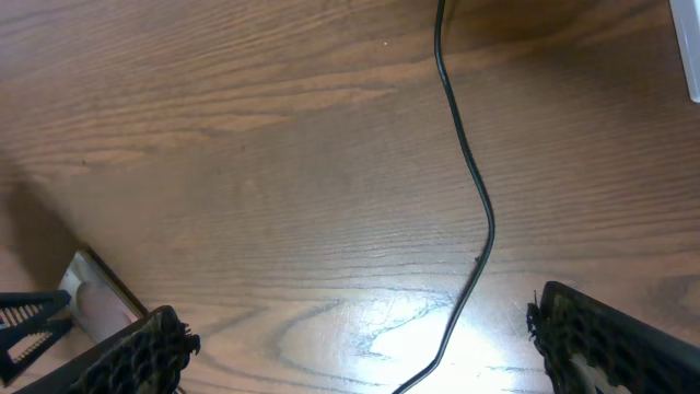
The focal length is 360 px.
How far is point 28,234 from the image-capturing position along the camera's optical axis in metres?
0.461

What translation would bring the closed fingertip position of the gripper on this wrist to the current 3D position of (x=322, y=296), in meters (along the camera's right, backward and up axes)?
(-0.023, -0.244, -0.061)

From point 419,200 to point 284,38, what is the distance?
0.201 m

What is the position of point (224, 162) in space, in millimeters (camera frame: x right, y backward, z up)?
(-126, -366, 34)

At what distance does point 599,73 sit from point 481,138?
0.095 meters

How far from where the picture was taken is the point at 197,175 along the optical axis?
0.377m

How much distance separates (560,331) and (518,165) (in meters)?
0.225

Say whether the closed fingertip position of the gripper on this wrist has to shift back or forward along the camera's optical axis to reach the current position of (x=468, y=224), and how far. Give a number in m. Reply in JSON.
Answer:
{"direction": "forward", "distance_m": 0.202}

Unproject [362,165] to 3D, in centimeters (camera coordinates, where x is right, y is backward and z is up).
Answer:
(1.5, -32.2, 2.6)

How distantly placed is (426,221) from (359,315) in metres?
0.107

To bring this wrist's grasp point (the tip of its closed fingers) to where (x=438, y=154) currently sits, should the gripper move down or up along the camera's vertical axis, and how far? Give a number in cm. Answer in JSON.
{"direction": "up", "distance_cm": 6.9}

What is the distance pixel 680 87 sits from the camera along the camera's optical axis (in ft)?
0.821

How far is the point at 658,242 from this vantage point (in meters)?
0.256

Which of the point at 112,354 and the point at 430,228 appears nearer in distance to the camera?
the point at 112,354

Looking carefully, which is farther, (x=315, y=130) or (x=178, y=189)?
(x=178, y=189)

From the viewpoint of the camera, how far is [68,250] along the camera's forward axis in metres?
0.440

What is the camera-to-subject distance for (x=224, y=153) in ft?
1.200

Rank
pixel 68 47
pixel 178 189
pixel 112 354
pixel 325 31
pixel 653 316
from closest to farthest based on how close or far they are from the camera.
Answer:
1. pixel 112 354
2. pixel 653 316
3. pixel 325 31
4. pixel 178 189
5. pixel 68 47

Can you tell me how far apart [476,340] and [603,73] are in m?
0.232

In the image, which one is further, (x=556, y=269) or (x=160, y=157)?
(x=160, y=157)

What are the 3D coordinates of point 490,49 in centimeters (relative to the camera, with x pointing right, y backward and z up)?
(11.7, -28.7, 11.8)

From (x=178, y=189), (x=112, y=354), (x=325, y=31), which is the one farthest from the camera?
(x=178, y=189)

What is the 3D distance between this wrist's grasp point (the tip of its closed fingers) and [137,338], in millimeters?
49

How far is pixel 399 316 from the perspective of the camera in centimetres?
31.6

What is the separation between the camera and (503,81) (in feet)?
0.935

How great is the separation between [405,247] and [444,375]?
0.379ft

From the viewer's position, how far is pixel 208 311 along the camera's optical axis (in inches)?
14.91
